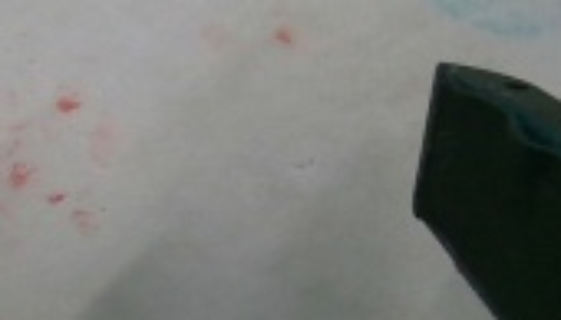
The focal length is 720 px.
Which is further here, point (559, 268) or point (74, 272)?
point (74, 272)

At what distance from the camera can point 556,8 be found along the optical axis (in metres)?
0.15

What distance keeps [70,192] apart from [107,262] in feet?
0.05

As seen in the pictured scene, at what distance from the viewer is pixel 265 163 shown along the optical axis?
0.13m

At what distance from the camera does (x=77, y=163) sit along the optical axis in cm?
13.3

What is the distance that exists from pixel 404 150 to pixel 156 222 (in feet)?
0.15

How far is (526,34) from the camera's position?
0.15 meters

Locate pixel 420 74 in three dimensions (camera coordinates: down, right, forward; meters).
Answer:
(-0.016, 0.025, 0.143)

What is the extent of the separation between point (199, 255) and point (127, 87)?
0.04m

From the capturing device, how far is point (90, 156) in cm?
13.3

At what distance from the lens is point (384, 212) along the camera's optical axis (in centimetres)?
12.8

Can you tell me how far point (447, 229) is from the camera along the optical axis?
4.18 inches

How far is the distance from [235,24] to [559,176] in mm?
80

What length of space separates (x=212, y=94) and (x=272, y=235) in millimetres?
32

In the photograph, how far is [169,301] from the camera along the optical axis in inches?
4.70

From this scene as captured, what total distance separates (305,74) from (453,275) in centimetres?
4.7

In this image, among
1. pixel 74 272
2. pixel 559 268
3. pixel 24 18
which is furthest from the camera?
pixel 24 18

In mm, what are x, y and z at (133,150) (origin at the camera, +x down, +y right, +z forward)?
(-2, -28, 134)

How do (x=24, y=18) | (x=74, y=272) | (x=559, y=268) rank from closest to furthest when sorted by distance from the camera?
1. (x=559, y=268)
2. (x=74, y=272)
3. (x=24, y=18)

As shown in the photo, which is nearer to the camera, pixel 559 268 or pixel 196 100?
pixel 559 268

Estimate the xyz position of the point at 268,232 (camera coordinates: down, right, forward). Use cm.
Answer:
(1.3, -0.3, 12.6)

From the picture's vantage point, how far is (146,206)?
12.8cm
